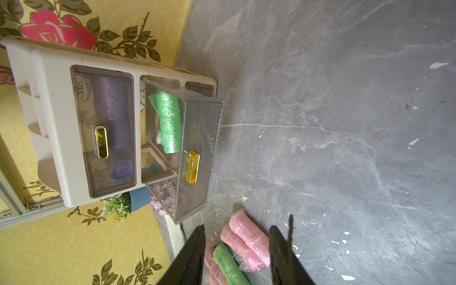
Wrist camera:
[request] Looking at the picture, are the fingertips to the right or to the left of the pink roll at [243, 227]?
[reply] left
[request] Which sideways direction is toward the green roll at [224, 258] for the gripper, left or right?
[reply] left
